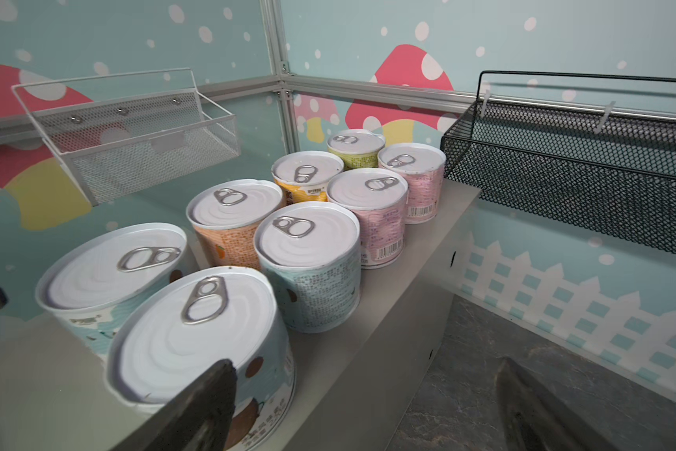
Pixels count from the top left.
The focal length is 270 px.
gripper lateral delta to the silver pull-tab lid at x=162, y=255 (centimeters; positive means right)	-13
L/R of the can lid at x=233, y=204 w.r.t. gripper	left
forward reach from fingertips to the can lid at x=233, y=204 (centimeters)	15
